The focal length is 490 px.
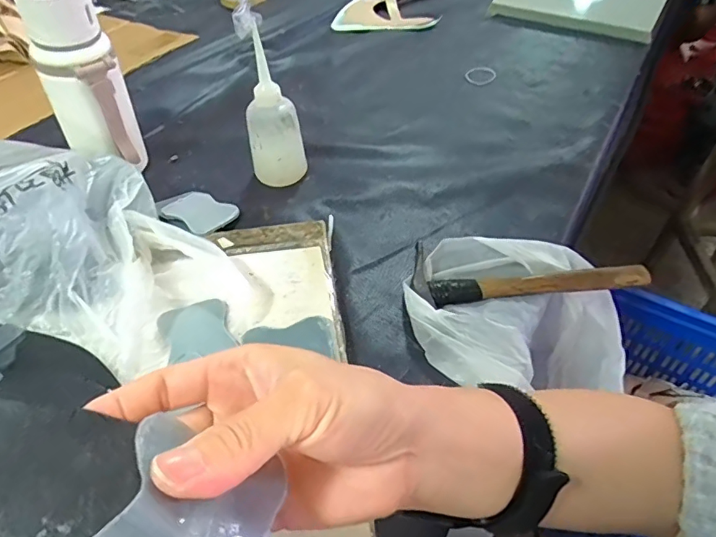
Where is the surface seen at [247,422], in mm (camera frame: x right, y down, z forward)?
(-38, 53, 169)

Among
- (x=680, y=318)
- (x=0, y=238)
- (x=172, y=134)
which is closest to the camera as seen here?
(x=0, y=238)

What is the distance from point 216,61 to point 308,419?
743 mm

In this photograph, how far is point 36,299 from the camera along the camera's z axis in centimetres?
40.5

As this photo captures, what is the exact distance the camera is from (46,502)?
156 mm

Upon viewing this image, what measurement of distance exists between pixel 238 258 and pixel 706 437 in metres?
0.400

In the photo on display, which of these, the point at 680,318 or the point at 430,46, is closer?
the point at 430,46

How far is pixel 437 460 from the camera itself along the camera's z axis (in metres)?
0.207

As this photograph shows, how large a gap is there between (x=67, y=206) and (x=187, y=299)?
0.131 meters

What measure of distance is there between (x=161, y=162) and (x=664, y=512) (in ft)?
2.041

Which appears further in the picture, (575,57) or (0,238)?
(575,57)

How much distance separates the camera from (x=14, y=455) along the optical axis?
0.564 ft

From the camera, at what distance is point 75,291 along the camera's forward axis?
40.4 cm

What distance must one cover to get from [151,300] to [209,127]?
0.330 m

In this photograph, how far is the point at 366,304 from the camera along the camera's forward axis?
0.482 meters

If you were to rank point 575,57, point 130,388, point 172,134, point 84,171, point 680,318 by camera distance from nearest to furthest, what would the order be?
point 130,388 → point 84,171 → point 172,134 → point 575,57 → point 680,318

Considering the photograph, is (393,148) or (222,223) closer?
(222,223)

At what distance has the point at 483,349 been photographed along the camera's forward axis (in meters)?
0.418

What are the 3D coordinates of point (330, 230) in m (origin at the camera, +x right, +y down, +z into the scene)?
(-0.030, -0.042, 0.541)

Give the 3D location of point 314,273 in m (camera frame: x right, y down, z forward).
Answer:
(-0.043, 0.005, 0.485)

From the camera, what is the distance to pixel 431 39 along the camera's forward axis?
2.834 feet

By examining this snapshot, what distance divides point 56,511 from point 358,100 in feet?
2.262

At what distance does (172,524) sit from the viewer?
0.150m
